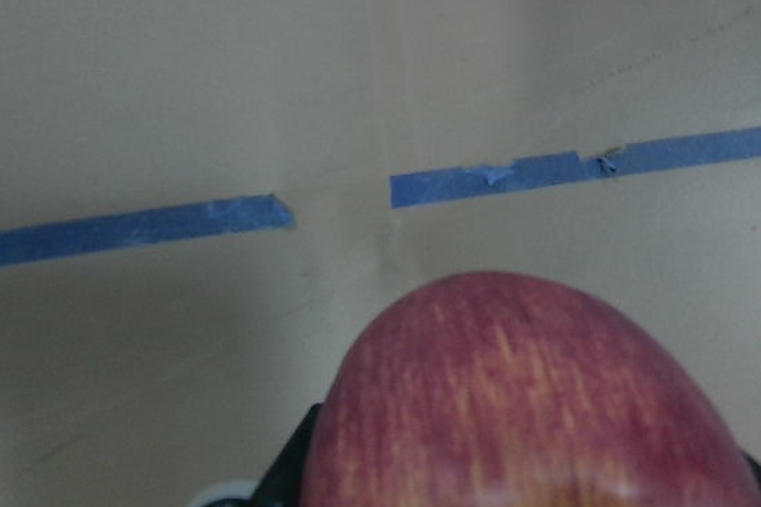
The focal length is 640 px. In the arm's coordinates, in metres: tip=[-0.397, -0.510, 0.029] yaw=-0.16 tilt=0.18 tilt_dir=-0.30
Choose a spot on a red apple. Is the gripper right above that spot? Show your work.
Red apple: at (501, 395)
Spot straight below the gripper: (461, 351)
Error right in the picture ≈ -0.009 m (measured in the arm's xy plane; from this camera angle, the point appears right of the landing spot)
Error up in the picture ≈ 0.027 m (measured in the arm's xy plane; from this camera angle, the point appears below the landing spot)
Picture right, in the arm's axes = (cos(yaw), sin(yaw)) = (cos(-0.16), sin(-0.16)) = (0.987, -0.159)
Picture up, in the arm's axes = (-sin(yaw), cos(yaw)) = (0.159, 0.987)
Move = error right × picture right + error up × picture up = -0.009 × (0.987, -0.159) + 0.027 × (0.159, 0.987) = (-0.005, 0.028) m
Target = tip + move = (-0.397, -0.510) + (-0.005, 0.028) = (-0.402, -0.482) m
Length of the move = √((-0.005)² + 0.028²) = 0.028 m
Lined up (within 0.02 m)? 0.028 ≥ 0.02, so no
